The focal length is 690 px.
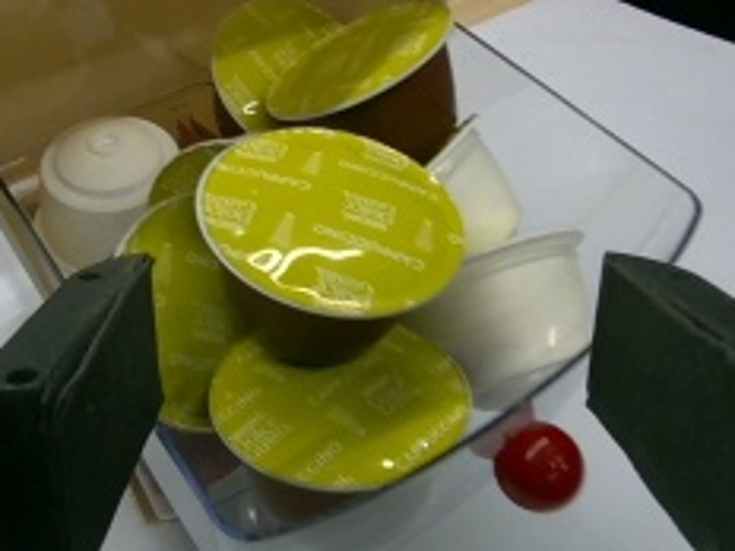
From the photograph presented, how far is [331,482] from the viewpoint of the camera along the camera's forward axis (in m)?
0.122

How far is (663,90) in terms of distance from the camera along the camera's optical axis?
1.548ft

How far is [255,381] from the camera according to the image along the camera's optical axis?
0.140m

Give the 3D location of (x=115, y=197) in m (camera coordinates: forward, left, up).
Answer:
(0.172, 0.065, 0.020)

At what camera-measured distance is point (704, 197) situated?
38.9 cm

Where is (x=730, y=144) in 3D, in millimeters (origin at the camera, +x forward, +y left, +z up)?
(427, -218, 80)

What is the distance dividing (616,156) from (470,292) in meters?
0.049

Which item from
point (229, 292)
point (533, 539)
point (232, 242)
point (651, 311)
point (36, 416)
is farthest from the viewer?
point (533, 539)

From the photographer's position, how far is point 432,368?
0.148 m

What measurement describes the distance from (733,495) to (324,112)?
0.387 feet

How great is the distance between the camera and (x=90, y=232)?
173 millimetres

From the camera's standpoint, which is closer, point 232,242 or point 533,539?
point 232,242

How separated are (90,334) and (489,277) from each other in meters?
0.095

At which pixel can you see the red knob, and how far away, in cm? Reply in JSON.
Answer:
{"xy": [540, 467], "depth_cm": 13.4}

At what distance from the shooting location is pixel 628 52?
0.512m

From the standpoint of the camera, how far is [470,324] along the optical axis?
0.152m

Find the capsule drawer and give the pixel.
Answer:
[616, 207]

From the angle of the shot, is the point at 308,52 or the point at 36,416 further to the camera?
the point at 308,52

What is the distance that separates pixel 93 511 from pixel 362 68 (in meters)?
0.125
